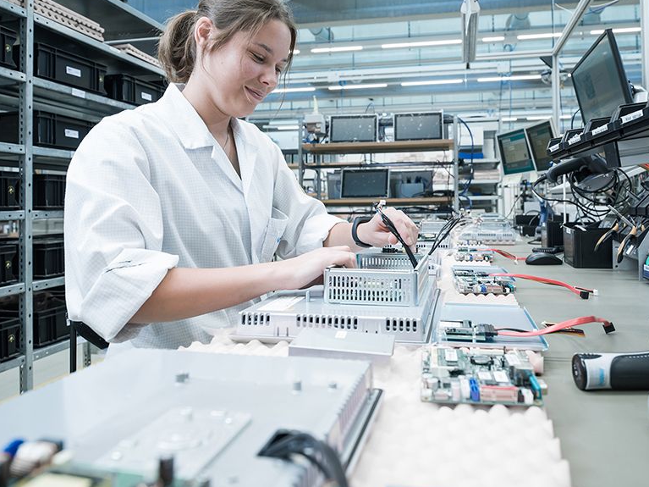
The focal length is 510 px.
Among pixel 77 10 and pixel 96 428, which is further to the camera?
pixel 77 10

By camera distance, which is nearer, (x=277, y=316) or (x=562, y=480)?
(x=562, y=480)

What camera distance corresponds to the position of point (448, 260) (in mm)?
1714

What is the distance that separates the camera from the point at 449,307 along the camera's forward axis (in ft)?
3.29

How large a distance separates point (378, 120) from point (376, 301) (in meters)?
3.81

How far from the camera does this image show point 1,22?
7.80ft

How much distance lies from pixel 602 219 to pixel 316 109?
357cm

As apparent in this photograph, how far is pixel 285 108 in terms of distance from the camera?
9543mm

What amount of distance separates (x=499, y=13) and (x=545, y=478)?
4.99 metres

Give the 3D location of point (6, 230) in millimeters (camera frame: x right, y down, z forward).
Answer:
(-3080, -155, 5310)

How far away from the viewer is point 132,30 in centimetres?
339

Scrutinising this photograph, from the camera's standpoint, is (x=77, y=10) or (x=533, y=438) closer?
(x=533, y=438)

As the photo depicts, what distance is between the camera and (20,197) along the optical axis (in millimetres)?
2252

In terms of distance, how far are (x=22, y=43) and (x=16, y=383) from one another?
1.74m

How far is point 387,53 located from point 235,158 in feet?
21.1

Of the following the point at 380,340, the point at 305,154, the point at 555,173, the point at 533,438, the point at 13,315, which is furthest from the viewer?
the point at 305,154

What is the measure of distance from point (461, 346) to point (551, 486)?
311mm

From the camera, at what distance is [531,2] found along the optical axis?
4.41m

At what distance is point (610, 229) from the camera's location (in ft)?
5.69

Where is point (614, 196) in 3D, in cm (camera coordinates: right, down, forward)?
(109, -18, 181)

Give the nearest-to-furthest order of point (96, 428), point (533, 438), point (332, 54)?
point (96, 428) < point (533, 438) < point (332, 54)

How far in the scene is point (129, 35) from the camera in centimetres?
347

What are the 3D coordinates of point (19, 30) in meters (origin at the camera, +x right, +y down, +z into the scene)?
(-1.31, -0.93, 2.26)
